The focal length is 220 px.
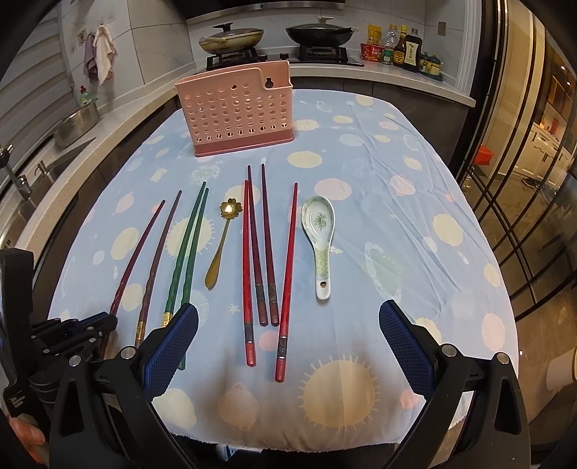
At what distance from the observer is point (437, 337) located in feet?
0.555

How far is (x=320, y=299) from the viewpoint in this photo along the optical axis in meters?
0.203

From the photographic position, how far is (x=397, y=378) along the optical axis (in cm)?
15.2

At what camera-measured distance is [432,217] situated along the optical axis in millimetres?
260

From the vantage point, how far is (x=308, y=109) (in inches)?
18.57

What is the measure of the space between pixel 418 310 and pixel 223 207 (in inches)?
9.92

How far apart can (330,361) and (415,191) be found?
263 millimetres

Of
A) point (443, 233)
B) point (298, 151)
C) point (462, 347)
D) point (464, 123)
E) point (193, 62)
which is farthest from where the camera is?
point (193, 62)

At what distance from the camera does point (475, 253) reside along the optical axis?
223 mm

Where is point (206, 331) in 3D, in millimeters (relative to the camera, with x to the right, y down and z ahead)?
(-78, 82, 187)

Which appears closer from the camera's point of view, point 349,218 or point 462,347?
point 462,347

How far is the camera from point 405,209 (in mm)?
268

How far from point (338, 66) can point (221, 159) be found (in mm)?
687

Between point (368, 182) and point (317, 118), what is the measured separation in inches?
9.25

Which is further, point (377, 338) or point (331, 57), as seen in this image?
point (331, 57)

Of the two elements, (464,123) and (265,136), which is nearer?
(265,136)

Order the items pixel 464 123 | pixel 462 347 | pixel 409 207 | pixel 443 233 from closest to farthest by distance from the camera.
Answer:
pixel 462 347 → pixel 443 233 → pixel 409 207 → pixel 464 123

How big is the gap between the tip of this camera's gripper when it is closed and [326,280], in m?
0.077

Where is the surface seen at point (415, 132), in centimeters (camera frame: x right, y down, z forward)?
(29.3, -25.6, 41.4)

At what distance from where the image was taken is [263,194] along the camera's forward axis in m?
0.284

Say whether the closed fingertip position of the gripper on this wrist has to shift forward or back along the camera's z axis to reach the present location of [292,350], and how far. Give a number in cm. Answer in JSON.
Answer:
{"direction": "forward", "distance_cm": 4.6}

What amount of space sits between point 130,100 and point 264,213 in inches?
38.70

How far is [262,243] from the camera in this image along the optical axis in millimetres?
244

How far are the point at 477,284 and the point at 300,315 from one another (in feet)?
0.719

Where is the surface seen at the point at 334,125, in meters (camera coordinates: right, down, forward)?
(0.093, -0.244, 0.414)

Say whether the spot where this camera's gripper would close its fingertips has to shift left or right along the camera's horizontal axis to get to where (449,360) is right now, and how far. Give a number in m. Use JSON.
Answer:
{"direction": "right", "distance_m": 0.058}

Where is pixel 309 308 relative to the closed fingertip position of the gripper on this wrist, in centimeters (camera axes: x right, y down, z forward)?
(1.7, 2.3, 6.9)
